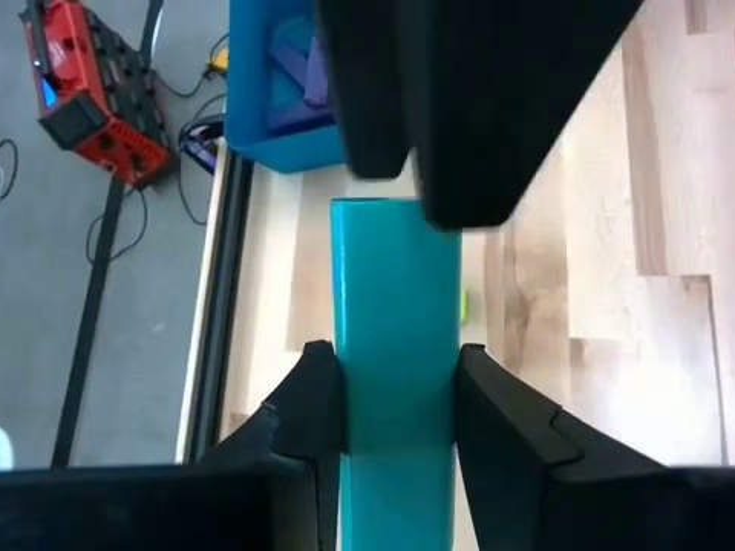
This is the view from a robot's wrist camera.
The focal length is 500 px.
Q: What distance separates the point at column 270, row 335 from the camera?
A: 41.9 cm
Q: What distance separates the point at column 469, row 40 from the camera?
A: 5.7 cm
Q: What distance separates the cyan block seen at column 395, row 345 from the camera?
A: 9.3 cm
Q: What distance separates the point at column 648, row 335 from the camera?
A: 33.1 cm
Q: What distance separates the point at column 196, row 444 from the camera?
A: 40.1 cm
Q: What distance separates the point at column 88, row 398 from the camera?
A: 151.7 cm
